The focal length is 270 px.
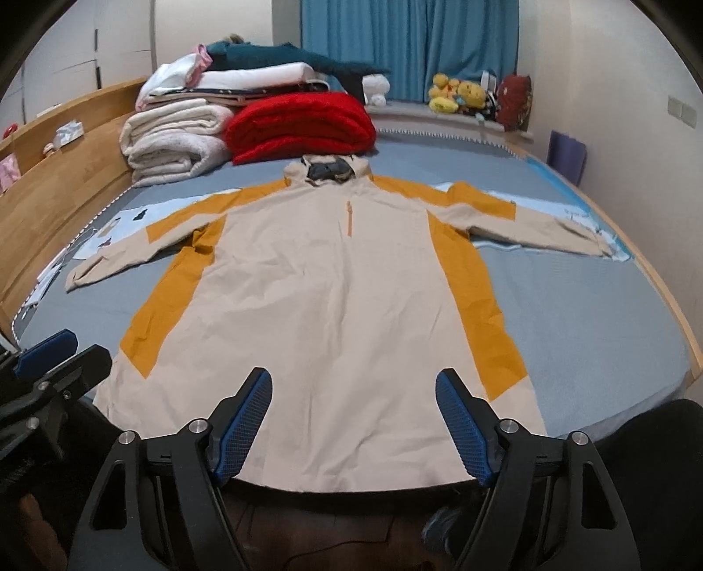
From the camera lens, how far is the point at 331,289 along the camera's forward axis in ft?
1.328

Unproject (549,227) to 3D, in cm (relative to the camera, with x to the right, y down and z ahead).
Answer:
(52.6, -18.7, 56.3)

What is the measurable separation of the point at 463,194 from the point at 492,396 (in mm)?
524

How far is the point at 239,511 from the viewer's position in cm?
44.7

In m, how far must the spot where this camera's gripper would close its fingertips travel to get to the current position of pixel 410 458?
0.171

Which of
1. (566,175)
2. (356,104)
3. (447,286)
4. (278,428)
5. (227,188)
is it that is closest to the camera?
(278,428)

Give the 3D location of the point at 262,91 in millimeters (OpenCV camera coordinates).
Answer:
(-355, -817, 799)

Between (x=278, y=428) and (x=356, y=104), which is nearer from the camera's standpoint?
(x=278, y=428)

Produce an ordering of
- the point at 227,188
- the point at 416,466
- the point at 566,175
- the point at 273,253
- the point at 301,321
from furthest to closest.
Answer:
the point at 566,175, the point at 227,188, the point at 273,253, the point at 301,321, the point at 416,466

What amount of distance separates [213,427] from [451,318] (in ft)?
1.134

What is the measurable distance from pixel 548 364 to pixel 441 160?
882 mm

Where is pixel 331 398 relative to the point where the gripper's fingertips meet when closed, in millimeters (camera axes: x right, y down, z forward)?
(-24, 74, 155)

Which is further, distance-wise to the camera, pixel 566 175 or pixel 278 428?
pixel 566 175

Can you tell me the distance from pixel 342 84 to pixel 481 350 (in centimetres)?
117.8

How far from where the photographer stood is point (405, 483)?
21.3cm

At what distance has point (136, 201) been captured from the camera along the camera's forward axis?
2.673 feet

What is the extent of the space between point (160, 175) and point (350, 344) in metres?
1.196

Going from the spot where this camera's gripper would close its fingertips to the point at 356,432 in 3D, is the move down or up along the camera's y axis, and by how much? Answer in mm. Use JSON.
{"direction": "down", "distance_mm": 103}

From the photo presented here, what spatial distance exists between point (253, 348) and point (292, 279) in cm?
14.0

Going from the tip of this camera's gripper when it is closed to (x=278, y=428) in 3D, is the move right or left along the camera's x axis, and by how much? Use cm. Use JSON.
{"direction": "left", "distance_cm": 7.9}

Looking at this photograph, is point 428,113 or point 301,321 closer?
point 301,321

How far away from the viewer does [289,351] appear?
1.063 feet

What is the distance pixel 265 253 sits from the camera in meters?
0.482

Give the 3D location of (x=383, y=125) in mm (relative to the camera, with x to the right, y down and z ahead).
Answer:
(171, -939, 1260)

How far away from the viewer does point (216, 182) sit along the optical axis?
2.665 ft

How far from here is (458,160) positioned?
93.8 cm

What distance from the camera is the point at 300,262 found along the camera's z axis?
1.514ft
